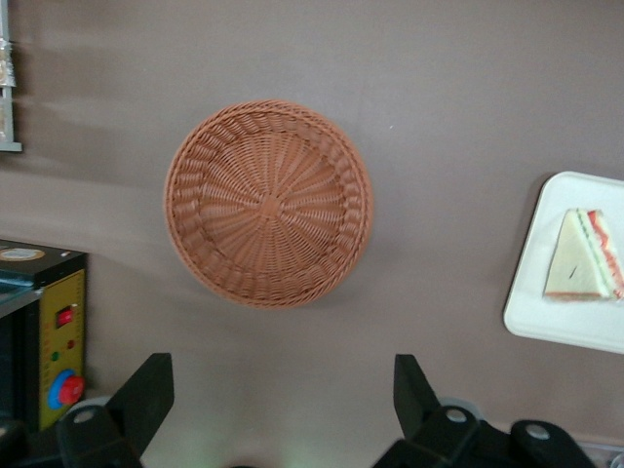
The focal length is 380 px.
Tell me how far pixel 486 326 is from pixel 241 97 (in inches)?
20.66

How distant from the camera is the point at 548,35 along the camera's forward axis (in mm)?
523

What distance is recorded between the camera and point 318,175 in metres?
0.558

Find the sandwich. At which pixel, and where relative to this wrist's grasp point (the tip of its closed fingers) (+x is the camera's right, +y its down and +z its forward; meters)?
[583,255], offset (0.388, -0.029, 0.361)

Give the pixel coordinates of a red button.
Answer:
[71, 390]

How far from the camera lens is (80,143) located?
1.853ft

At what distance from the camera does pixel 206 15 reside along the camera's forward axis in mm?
526

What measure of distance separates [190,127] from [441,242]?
41.8 centimetres

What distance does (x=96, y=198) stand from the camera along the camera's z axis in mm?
582

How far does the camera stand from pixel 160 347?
24.99 inches

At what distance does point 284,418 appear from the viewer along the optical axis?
25.95 inches

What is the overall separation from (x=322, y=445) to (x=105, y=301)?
0.446 m

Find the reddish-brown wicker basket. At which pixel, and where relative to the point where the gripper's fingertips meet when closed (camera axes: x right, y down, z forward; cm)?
(268, 204), offset (-5.7, -10.5, 40.7)

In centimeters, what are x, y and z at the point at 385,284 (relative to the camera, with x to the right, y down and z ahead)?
(11.3, 7.2, 60.4)

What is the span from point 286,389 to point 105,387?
0.314 meters

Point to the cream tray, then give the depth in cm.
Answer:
[546,311], 60.5 cm

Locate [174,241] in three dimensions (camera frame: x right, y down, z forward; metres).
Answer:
(-0.202, 0.003, 0.543)

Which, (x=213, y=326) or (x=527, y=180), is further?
(x=213, y=326)

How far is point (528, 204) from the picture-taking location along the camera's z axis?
0.574 m

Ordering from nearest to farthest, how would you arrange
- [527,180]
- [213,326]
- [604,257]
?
[604,257] → [527,180] → [213,326]

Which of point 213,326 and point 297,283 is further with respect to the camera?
point 213,326
